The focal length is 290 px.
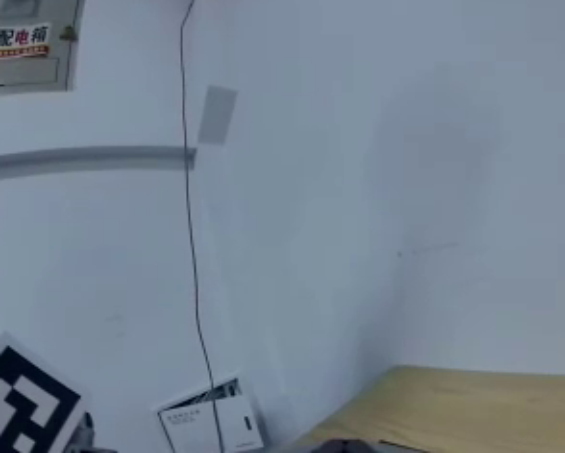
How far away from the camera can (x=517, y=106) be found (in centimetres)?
37.5

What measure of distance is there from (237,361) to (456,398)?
77.7 cm

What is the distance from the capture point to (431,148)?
0.498 metres

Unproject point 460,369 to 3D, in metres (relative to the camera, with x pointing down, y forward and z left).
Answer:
(0.265, 0.438, -0.337)

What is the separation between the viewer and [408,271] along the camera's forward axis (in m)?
0.535

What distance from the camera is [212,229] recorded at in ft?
3.415

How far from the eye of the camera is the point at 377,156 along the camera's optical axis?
59.0 cm

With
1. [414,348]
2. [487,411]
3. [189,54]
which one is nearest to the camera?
[487,411]

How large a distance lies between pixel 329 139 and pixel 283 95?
9.14 inches

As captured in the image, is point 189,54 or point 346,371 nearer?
point 346,371

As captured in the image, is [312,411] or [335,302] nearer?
[335,302]

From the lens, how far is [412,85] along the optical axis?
0.525m

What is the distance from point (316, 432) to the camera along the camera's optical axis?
36.8 cm

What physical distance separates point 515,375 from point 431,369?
0.170 metres

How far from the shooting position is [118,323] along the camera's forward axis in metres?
0.799

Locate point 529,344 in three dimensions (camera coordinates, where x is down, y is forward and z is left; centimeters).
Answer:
(17.9, 34.4, -40.7)

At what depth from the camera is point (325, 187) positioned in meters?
0.706

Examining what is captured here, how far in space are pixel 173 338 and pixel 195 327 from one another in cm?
7.8

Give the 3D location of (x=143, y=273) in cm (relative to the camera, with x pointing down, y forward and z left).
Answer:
(12.9, 88.0, 43.3)

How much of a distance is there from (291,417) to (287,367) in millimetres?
196

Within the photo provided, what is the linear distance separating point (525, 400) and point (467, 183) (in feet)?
1.214

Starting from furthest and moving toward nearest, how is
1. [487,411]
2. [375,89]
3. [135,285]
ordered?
[135,285] → [375,89] → [487,411]

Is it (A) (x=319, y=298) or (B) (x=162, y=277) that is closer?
(A) (x=319, y=298)
